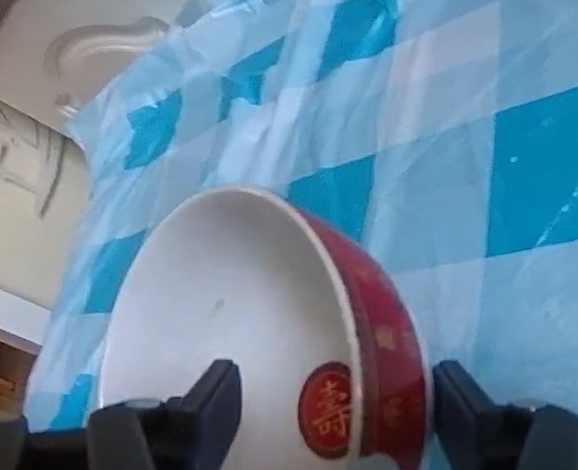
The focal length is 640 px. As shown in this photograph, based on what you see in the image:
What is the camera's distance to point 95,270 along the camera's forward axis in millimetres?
405

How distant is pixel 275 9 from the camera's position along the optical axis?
35.9cm

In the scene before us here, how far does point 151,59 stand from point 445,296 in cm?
31.0

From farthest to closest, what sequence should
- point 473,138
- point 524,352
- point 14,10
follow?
point 14,10 > point 473,138 > point 524,352

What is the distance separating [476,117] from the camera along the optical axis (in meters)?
0.205

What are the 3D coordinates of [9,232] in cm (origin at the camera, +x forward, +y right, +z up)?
(79.1, -36.4, 0.2)

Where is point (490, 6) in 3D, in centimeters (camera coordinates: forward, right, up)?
(22.1, 7.4, 8.4)

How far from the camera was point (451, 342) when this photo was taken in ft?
0.585

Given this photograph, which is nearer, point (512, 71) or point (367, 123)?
point (512, 71)

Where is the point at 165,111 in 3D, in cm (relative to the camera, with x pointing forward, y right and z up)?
(42.7, -8.4, 8.2)

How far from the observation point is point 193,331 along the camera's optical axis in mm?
179

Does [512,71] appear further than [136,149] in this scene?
No

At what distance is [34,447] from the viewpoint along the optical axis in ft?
0.277

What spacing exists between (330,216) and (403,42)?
78mm

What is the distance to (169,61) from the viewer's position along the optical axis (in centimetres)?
42.2

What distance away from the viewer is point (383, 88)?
0.827 feet

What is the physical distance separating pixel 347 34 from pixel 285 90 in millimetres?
42

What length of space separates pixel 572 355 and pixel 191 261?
0.340 ft

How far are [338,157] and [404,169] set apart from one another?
0.132 ft

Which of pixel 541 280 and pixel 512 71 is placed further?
pixel 512 71

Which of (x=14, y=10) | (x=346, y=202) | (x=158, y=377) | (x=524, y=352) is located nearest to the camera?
(x=524, y=352)

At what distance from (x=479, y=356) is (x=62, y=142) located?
30.60 inches

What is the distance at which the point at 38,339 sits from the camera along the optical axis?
0.768 meters
